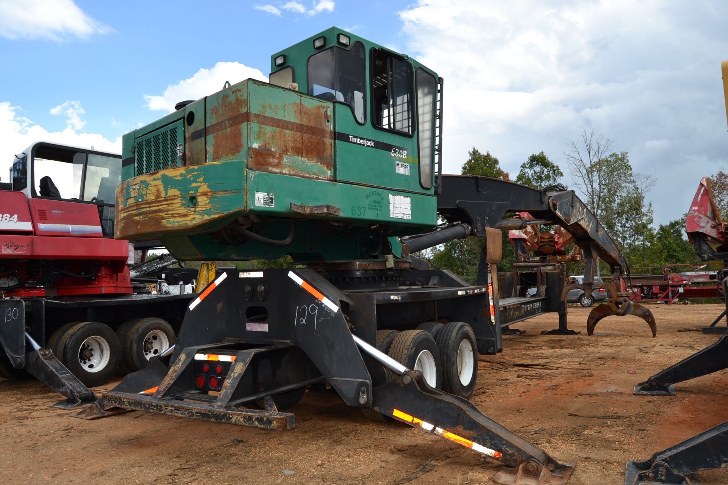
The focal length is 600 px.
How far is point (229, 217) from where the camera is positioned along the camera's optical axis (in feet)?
15.8

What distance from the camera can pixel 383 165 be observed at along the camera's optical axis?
6.12m

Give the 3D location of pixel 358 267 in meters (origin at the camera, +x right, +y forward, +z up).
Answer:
(-0.06, 6.64, -0.28)

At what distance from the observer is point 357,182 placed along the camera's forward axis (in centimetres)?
577

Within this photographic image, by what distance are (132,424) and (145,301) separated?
3490 millimetres

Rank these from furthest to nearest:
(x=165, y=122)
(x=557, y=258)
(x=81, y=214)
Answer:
(x=557, y=258), (x=81, y=214), (x=165, y=122)

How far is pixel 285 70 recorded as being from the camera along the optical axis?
6.88 m

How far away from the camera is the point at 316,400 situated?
7137 mm

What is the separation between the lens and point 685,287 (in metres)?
23.0

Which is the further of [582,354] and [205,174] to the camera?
[582,354]

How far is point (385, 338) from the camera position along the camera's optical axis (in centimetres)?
588

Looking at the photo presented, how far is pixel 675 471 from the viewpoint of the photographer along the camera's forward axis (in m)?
3.96

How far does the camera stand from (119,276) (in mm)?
9938

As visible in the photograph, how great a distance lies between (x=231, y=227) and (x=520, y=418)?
11.2ft

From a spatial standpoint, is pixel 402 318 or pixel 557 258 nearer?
pixel 402 318

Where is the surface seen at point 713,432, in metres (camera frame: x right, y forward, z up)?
(2.30, 3.91, -1.25)

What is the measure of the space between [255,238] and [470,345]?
123 inches

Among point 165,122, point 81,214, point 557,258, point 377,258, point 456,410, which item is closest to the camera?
point 456,410

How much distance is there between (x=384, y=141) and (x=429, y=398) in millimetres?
2792

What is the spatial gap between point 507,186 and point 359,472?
6.19m

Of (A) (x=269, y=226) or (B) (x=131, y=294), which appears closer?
(A) (x=269, y=226)

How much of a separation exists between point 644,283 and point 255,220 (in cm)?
2273

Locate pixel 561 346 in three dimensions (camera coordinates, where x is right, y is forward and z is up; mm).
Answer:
(3799, 11438, -2007)
